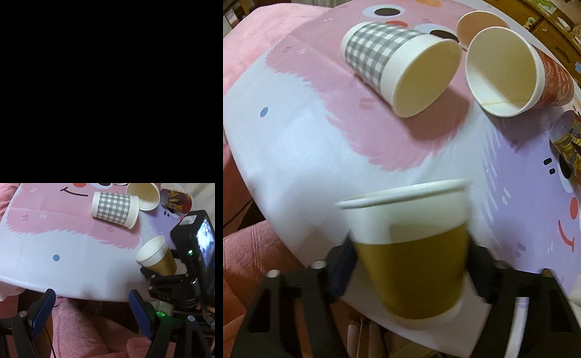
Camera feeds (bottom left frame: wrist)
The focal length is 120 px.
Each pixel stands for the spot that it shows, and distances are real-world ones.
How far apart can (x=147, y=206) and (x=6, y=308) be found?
79.4cm

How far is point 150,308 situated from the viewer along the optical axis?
9.3 cm

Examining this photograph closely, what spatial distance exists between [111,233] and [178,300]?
209 mm

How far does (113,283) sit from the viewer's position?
26.2 cm

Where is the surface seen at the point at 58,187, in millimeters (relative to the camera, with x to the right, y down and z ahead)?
(-130, -231, 245)

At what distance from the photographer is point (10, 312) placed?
0.489m

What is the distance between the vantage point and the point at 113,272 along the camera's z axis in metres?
0.264

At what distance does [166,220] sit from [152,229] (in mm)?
96

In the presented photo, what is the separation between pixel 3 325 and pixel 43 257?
0.187m

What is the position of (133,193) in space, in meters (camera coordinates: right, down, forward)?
(0.080, -0.208, 0.268)

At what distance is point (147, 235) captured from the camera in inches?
12.22

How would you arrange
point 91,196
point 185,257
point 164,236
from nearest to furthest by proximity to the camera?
point 185,257
point 91,196
point 164,236

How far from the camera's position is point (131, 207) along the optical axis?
0.698 feet

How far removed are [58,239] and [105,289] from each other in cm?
15.1

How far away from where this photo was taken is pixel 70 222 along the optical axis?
0.245m

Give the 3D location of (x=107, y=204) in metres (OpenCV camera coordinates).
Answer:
(0.003, -0.135, 0.213)

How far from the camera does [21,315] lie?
0.220ft

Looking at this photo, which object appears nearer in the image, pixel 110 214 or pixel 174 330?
pixel 174 330

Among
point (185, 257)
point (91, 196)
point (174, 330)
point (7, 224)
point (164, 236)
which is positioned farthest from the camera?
point (164, 236)

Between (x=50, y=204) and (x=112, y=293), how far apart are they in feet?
0.874

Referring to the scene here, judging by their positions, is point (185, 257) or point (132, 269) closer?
point (185, 257)

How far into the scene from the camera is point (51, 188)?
0.238 m
